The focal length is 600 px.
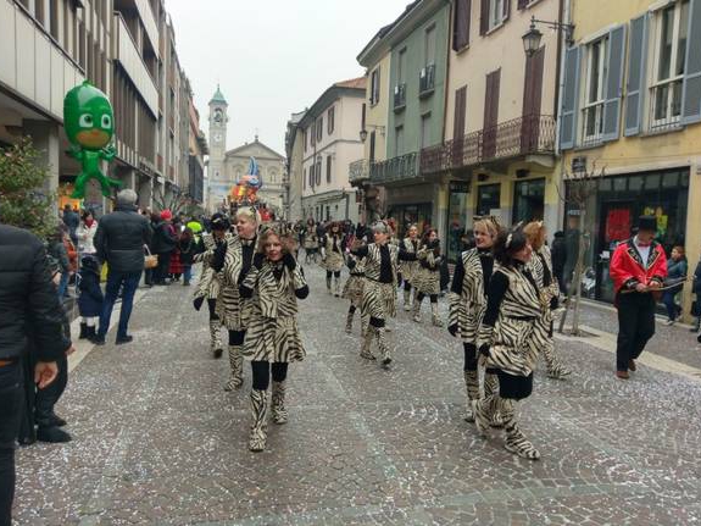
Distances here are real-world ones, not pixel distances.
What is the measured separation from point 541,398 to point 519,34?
14222mm

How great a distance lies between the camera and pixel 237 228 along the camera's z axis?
5.34 metres

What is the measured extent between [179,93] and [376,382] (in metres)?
52.0

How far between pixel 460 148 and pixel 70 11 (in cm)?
1219

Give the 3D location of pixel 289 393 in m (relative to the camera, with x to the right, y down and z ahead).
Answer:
(-0.59, 1.26, 5.85)

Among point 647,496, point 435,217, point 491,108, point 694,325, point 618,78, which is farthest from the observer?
point 435,217

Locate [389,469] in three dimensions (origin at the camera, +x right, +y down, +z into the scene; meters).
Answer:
(0.27, 1.41, 4.13)

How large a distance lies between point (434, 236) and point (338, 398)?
18.2 feet

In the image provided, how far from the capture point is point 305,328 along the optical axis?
952cm

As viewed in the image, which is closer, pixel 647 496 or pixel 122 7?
pixel 647 496

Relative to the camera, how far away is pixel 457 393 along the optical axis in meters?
5.95

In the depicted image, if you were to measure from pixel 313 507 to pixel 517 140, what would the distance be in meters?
14.8

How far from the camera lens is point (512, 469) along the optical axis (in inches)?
165

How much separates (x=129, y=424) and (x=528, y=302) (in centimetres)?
329

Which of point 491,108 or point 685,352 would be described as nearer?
point 685,352

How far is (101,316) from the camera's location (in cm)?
784

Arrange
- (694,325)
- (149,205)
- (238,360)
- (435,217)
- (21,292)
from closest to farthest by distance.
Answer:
(21,292) < (238,360) < (694,325) < (435,217) < (149,205)

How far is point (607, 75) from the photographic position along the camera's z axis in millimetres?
13390

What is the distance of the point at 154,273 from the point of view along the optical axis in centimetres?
1480

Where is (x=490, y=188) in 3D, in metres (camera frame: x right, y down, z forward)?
(4.53, -2.40, 19.42)

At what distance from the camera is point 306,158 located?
5355cm

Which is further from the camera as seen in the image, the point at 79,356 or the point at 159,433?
the point at 79,356

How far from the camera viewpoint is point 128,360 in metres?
7.04
